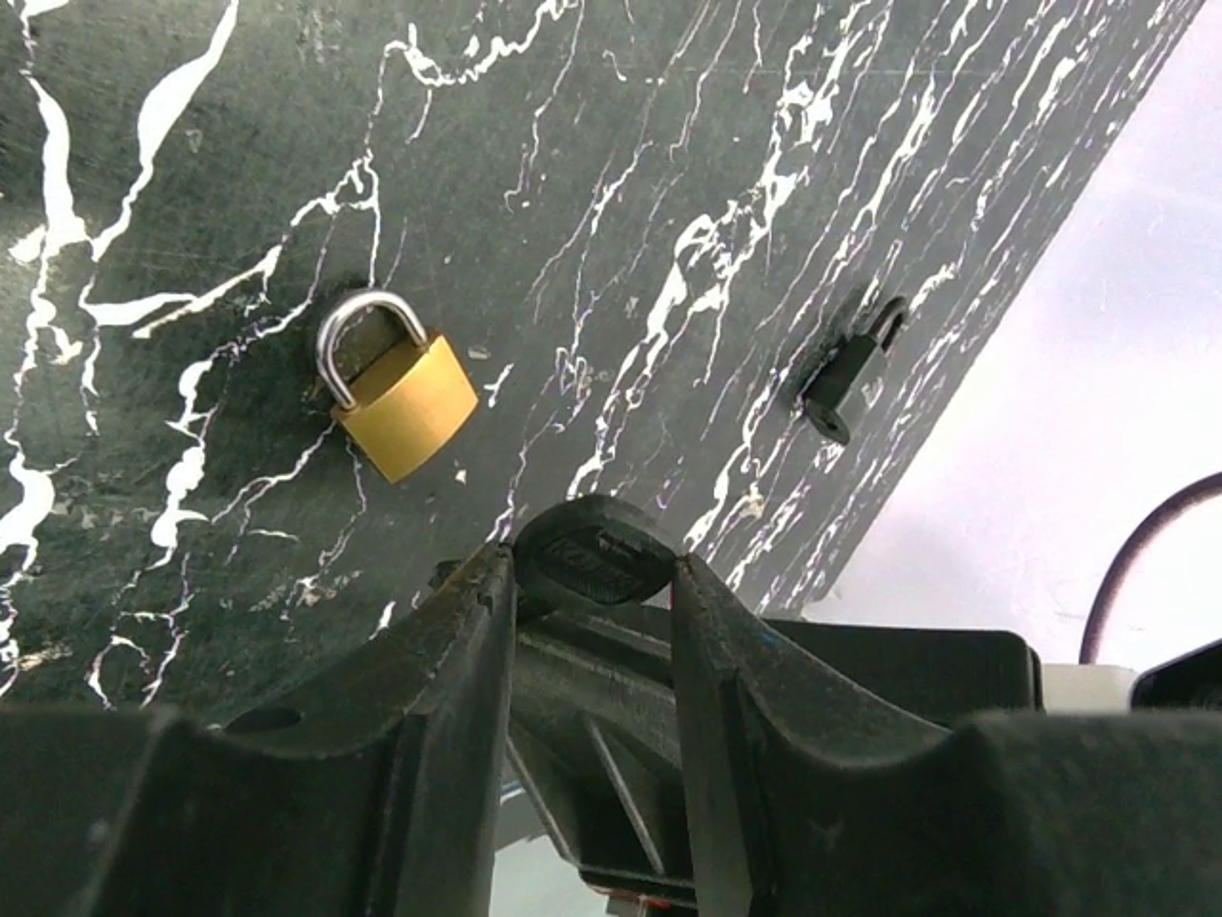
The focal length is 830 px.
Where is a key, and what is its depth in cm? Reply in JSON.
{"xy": [592, 541], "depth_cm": 14.1}
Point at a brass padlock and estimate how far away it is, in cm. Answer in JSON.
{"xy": [403, 396], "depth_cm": 22.4}
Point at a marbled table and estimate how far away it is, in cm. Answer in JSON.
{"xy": [39, 172], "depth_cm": 14.6}
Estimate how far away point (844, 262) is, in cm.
42.2
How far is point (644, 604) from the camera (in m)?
0.162
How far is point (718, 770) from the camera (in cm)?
9.4
